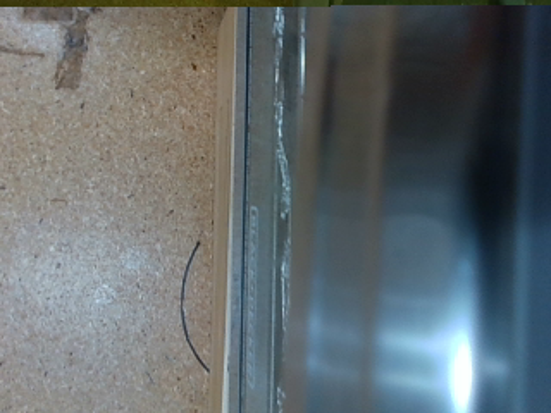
(1) For the spot at pixel (x=235, y=336) and the spot at pixel (x=80, y=381), which is farther from the camera?
Solution: The spot at pixel (x=80, y=381).
(2) How far is the spot at pixel (x=2, y=19) located from the spot at pixel (x=315, y=289)? A rough figure will do.
Solution: 20 cm.
(3) Need depth of the spot at pixel (x=74, y=197) from the camera. A rough figure will do.
Solution: 27 cm.
(4) Distance from camera to the spot at pixel (x=195, y=357) minus distance to the spot at pixel (x=278, y=343): what is it? A rough figure will do.
Solution: 8 cm.
(5) From this vantage point, how far off is the spot at pixel (x=2, y=19)? A rough figure will do.
Solution: 26 cm.
(6) is the spot at pixel (x=315, y=289) further away than 10 cm from cam
(yes/no)
Solution: Yes.
(7) How far off is the spot at pixel (x=235, y=336) from the spot at pixel (x=74, y=197)? A rough figure will do.
Solution: 11 cm.
(8) Estimate the distance that separates the spot at pixel (x=80, y=381) and the spot at pixel (x=195, y=357). A rough figure will do.
Solution: 6 cm.
